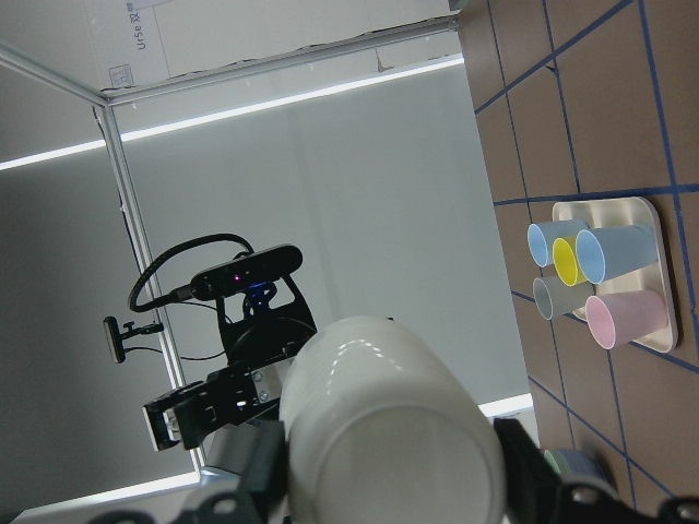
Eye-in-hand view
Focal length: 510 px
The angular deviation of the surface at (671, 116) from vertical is 90°.
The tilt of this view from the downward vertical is 90°.
